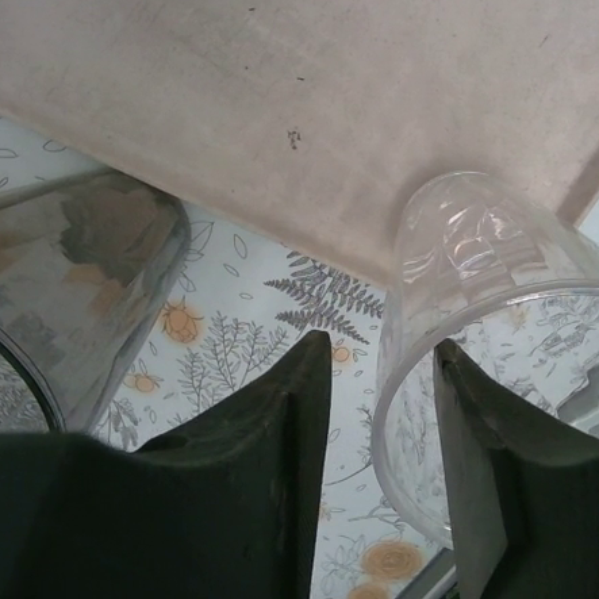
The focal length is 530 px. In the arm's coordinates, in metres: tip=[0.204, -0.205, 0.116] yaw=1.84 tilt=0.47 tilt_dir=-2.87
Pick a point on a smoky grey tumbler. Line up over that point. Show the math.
Smoky grey tumbler: at (57, 290)
Going straight down, the gripper lands at: (380, 344)
Error right in the picture ≈ -0.085 m
Error up in the picture ≈ 0.018 m
Picture right, in the arm's axes = (cos(yaw), sin(yaw)) = (cos(1.84), sin(1.84)) = (-0.266, 0.964)
Picture up, in the arm's axes = (-sin(yaw), cos(yaw)) = (-0.964, -0.266)
Move = error right × picture right + error up × picture up = -0.085 × (-0.266, 0.964) + 0.018 × (-0.964, -0.266) = (0.005, -0.087) m
New position = tip + move = (0.204, -0.205) + (0.005, -0.087) = (0.209, -0.292) m
Length of the move = √(0.005² + (-0.087)²) = 0.087 m
Already lined up (within 0.02 m)? 0.087 ≥ 0.02, so no
